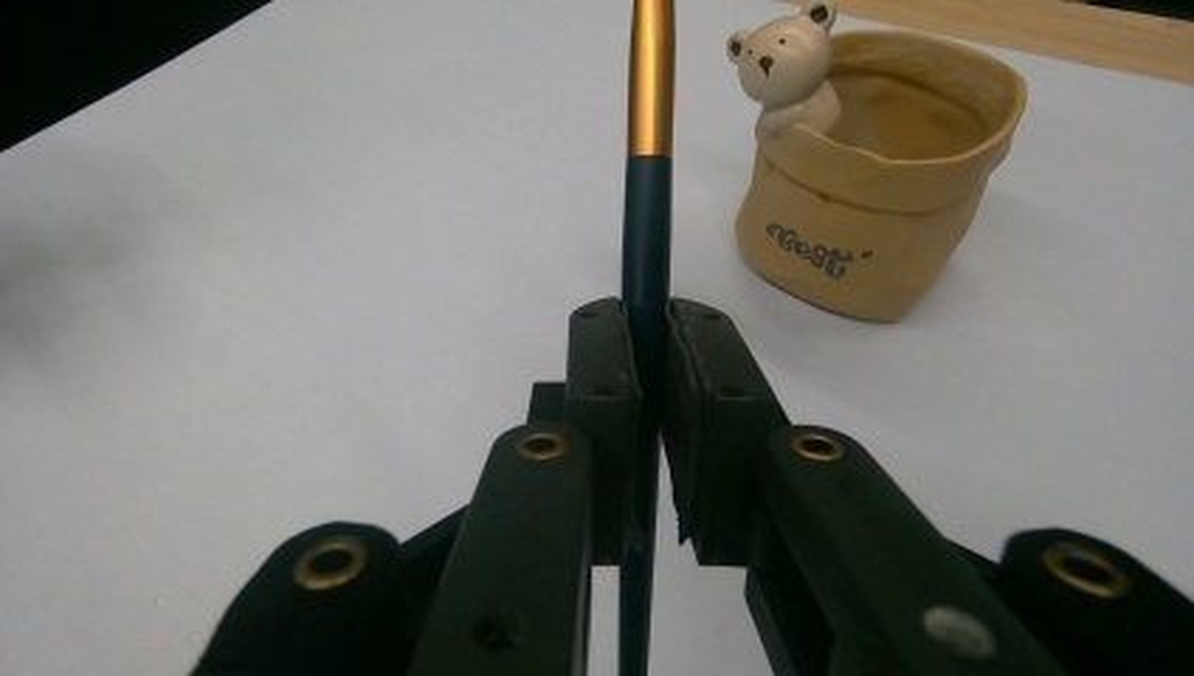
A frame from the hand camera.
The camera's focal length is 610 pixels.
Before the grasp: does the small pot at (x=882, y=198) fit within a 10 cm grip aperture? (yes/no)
Yes.
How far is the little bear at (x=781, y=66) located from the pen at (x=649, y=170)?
Roughly 12 cm.
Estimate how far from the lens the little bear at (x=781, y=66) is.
Roughly 18 cm.
